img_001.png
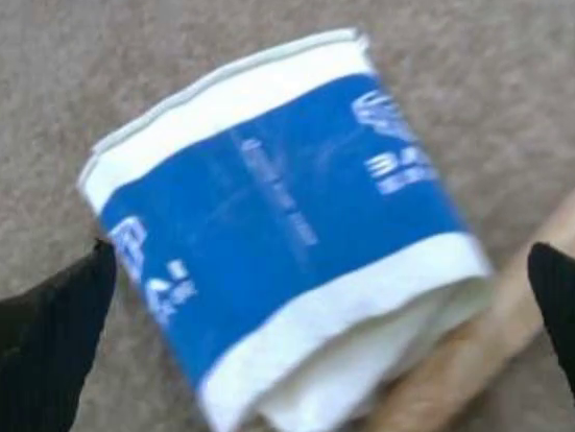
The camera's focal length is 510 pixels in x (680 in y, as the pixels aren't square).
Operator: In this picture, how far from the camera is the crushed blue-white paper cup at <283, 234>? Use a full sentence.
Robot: The range from the camera to the crushed blue-white paper cup at <283, 234> is 14.4 cm.
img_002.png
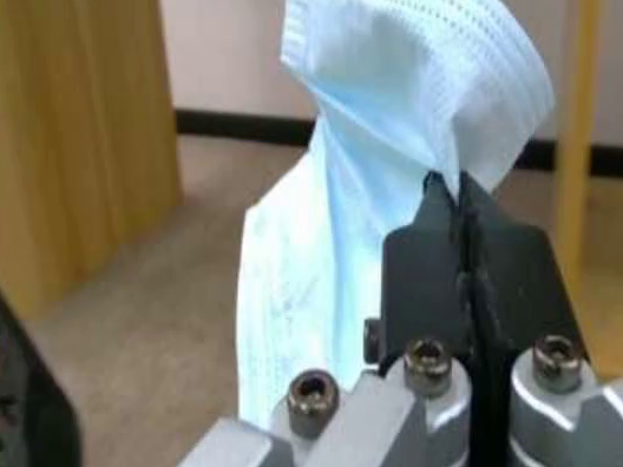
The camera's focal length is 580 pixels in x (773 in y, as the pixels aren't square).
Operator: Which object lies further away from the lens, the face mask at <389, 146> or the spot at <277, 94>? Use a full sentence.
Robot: Of the face mask at <389, 146> and the spot at <277, 94>, the more distant from the viewpoint is the spot at <277, 94>.
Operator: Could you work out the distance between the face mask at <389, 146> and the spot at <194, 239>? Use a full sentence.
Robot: In the real scene, the face mask at <389, 146> and the spot at <194, 239> are separated by 86.2 cm, point to point.
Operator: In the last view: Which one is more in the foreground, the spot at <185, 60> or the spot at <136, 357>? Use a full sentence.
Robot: When the spot at <185, 60> and the spot at <136, 357> are compared by distance to the camera, the closer is the spot at <136, 357>.
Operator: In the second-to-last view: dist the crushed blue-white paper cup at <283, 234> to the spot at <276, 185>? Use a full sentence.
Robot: Going straight from the crushed blue-white paper cup at <283, 234> to the spot at <276, 185> covers 1.4 cm.
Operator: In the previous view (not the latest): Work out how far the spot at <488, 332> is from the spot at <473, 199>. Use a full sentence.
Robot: From the spot at <488, 332> to the spot at <473, 199> it is 4.5 cm.
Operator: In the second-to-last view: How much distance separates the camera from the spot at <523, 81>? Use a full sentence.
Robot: The range from the camera to the spot at <523, 81> is 21.4 cm.
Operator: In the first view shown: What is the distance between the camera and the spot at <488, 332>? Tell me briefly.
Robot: The spot at <488, 332> is at a depth of 15.1 cm.
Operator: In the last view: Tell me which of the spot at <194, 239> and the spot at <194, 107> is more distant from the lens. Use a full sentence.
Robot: Looking at the spot at <194, 239> and the spot at <194, 107>, the one further back is the spot at <194, 107>.
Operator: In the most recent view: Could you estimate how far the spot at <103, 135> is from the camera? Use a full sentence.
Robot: Relative to the camera, the spot at <103, 135> sits at a depth of 96.7 cm.
